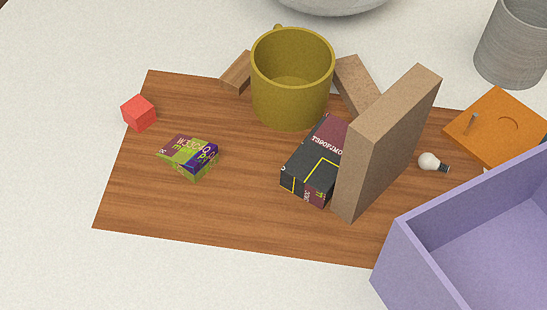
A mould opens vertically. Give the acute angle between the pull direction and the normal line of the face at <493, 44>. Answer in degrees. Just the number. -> 90
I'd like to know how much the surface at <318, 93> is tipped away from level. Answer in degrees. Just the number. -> 89
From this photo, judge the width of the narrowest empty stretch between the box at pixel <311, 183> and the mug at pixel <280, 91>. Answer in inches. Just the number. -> 0.4
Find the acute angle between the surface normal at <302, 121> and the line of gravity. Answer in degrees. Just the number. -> 87
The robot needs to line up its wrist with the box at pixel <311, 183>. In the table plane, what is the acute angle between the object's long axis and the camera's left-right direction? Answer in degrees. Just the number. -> 57
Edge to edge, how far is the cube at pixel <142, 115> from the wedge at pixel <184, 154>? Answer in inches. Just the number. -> 1.3
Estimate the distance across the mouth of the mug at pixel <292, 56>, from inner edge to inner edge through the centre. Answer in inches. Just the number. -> 3.5
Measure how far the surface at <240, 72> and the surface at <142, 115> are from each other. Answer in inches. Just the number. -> 5.4
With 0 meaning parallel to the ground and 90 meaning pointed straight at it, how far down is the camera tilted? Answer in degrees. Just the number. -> 55
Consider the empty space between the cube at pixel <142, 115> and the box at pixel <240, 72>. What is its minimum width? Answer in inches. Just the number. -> 3.6
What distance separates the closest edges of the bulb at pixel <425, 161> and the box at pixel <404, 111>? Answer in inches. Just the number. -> 0.4
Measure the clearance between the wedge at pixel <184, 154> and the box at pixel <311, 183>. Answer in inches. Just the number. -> 3.0
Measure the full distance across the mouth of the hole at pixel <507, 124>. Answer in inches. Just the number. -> 1.0
